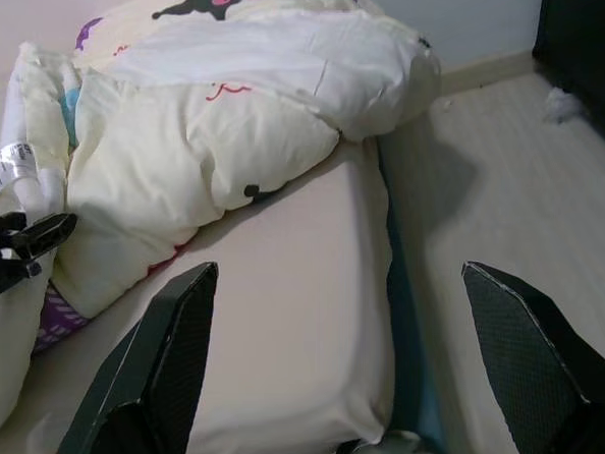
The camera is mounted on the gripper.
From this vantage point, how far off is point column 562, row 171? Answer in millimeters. 831 millimeters.
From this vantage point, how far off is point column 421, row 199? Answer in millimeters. 909 millimeters.
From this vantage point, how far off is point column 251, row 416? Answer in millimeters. 325 millimeters.
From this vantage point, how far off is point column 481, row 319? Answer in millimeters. 102 millimeters.
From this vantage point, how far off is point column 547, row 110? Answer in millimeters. 915 millimeters.
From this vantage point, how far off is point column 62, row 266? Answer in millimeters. 416 millimeters.
